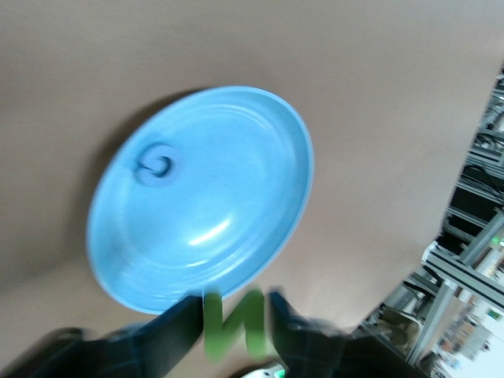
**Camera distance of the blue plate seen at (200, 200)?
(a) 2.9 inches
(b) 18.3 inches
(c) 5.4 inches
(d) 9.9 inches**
(d)

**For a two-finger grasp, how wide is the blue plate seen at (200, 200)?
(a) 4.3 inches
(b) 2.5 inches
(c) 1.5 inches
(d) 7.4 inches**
(d)

